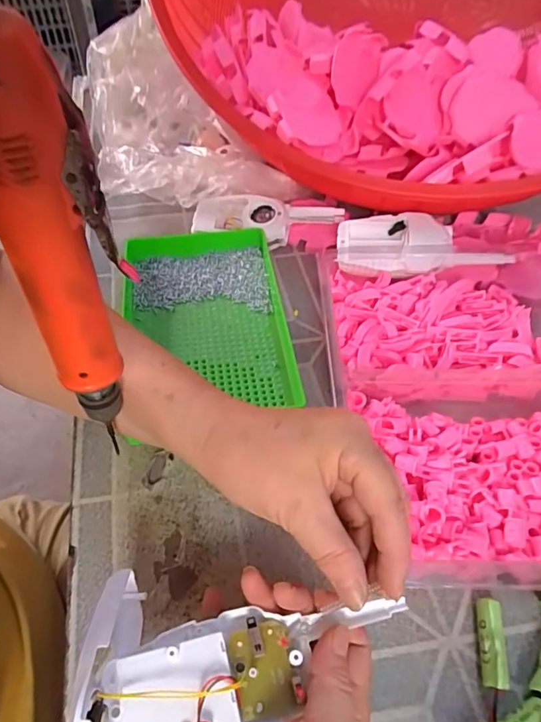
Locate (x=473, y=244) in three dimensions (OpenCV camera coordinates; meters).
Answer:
(0.209, -0.117, 0.536)

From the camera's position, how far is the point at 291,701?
0.239 meters

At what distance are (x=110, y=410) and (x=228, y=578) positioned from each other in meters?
0.145

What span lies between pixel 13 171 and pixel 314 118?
0.409m

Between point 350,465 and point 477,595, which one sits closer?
point 350,465

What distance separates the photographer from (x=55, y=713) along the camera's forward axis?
0.996 ft

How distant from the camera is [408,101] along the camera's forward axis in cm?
51.1

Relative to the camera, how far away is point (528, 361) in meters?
0.425

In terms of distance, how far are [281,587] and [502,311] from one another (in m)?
0.348

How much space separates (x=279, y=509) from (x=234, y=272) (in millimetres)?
333

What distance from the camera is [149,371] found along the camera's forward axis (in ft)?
0.936

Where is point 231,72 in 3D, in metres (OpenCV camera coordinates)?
(-0.043, -0.296, 0.537)

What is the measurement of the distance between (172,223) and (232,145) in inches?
4.70

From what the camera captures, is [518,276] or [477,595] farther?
[518,276]

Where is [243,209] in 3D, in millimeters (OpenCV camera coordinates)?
(-32, -166, 563)

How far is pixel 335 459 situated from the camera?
0.241 meters

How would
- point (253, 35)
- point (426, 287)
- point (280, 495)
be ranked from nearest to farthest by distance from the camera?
point (280, 495) < point (426, 287) < point (253, 35)

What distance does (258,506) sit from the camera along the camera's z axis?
24.3 centimetres

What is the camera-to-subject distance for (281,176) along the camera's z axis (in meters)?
0.580

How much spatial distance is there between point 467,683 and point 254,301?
0.358m

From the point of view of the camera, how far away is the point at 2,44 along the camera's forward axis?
15.0 cm

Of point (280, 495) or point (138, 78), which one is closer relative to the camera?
point (280, 495)

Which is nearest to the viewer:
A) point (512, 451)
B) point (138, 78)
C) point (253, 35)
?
point (512, 451)
